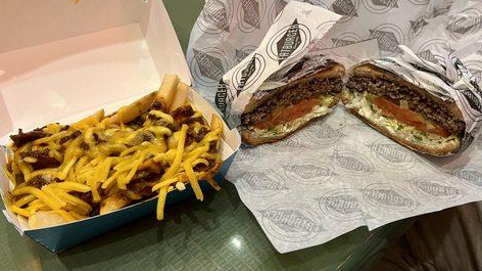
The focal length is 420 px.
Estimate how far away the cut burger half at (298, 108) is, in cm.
45.6
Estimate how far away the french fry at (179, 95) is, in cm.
41.5
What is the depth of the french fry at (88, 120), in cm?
37.9
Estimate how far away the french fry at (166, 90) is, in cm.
40.2
